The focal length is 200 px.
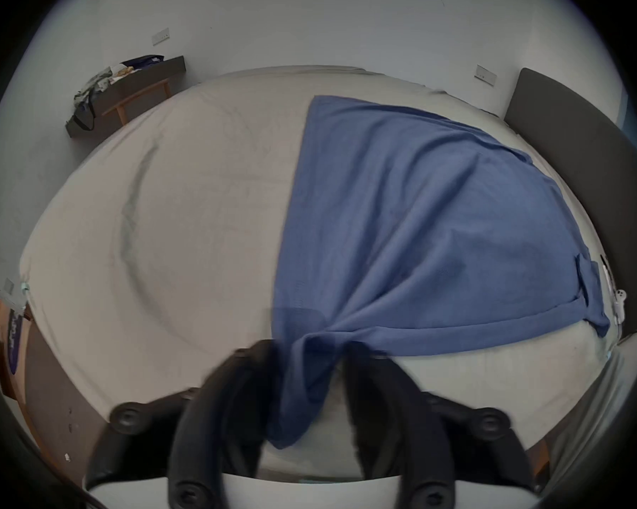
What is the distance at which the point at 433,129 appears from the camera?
1.021 ft

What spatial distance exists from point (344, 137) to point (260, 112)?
0.645 ft

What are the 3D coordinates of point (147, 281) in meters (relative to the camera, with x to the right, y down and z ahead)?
(-0.139, 0.023, 0.125)

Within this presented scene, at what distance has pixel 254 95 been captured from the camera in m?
0.403

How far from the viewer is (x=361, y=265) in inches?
6.53

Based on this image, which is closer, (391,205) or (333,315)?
(333,315)

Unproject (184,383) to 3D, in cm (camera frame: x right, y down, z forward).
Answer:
(-8.4, 8.2, 9.1)

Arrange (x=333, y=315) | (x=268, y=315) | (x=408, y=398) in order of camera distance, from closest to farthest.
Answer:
(x=408, y=398)
(x=268, y=315)
(x=333, y=315)

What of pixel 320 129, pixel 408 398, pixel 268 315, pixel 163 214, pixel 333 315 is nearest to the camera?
pixel 408 398

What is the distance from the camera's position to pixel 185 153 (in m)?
0.231

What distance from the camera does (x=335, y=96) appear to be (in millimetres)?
388

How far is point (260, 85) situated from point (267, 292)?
709 millimetres

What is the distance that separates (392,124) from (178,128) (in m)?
0.419

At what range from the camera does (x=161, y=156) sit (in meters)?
0.231

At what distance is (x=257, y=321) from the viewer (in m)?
0.118

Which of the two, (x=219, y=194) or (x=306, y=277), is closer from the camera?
(x=306, y=277)

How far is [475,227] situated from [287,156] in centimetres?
24.3

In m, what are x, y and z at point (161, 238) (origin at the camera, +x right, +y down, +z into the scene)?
(-0.144, -0.015, 0.148)

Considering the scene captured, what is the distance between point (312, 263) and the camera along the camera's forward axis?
15.2 centimetres

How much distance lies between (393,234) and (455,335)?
0.109 m

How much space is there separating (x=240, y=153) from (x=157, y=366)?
243 millimetres

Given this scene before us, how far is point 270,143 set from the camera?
23.8 centimetres

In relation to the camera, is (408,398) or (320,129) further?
(320,129)
